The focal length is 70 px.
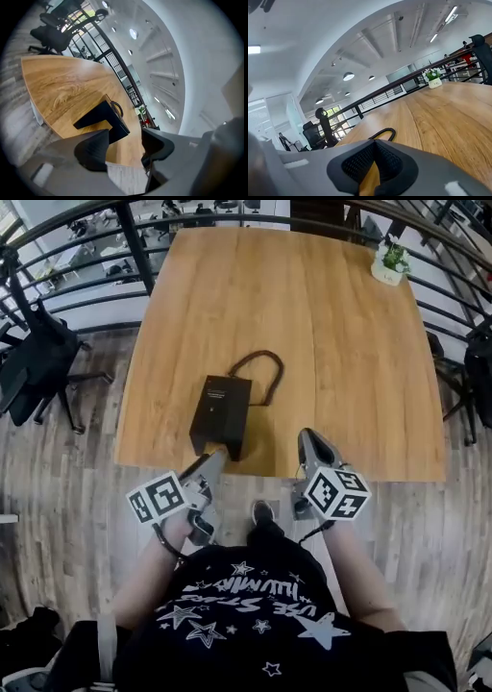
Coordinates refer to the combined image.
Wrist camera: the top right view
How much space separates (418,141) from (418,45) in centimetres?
655.5

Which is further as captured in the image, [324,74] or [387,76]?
[387,76]

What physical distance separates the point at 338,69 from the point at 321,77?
41.82 inches

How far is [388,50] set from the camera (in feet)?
15.381

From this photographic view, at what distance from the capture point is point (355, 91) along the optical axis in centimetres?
680.1

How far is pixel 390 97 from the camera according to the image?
582.5 centimetres

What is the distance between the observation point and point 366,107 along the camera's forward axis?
6536mm

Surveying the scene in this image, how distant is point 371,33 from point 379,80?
3603 mm

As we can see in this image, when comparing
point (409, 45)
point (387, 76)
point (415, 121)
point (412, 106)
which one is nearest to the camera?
point (415, 121)

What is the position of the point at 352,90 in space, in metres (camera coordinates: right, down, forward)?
(-1.564, -0.675, 6.699)

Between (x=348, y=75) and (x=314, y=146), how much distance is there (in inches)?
105.46

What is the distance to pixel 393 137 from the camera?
0.265m

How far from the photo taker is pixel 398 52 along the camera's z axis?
4.874 m

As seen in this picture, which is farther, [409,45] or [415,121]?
[409,45]

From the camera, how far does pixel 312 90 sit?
4.294 meters

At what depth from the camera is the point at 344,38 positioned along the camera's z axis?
1187 millimetres

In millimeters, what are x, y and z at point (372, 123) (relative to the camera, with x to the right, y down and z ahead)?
(14, 190, 556)
